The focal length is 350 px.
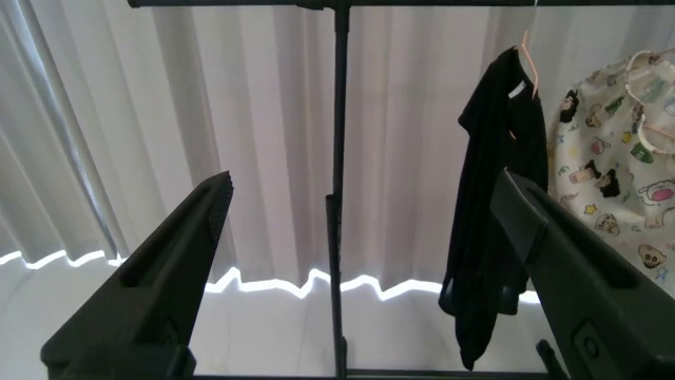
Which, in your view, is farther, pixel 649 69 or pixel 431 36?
pixel 431 36

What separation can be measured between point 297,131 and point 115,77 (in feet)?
2.080

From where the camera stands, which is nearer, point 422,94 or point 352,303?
point 422,94

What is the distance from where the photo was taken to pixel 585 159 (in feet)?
2.258

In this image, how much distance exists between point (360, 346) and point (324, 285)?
12.33 inches

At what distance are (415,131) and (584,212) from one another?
1.890 feet

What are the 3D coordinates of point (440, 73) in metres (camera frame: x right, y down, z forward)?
(0.330, -0.366, 1.055)

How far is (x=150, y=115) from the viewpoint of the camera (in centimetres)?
119.0

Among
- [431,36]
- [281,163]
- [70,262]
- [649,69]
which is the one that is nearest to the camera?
[649,69]

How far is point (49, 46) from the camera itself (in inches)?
44.08

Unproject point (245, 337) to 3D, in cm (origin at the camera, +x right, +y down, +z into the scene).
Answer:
(-33.5, 55.1, 127.7)

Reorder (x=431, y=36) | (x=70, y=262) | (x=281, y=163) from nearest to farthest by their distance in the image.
(x=431, y=36), (x=281, y=163), (x=70, y=262)

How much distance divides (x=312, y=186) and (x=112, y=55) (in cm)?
79.9

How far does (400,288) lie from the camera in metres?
1.447

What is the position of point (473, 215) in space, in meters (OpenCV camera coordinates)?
(0.301, 0.054, 0.738)

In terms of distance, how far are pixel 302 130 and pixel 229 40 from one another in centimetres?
36.5

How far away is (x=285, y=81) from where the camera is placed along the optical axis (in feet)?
3.631

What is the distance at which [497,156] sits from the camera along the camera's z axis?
2.180ft

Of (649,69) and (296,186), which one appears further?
(296,186)

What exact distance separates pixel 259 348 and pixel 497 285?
35.13 inches

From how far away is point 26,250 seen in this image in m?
1.576

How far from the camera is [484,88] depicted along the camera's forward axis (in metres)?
0.652

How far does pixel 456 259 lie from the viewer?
2.571ft
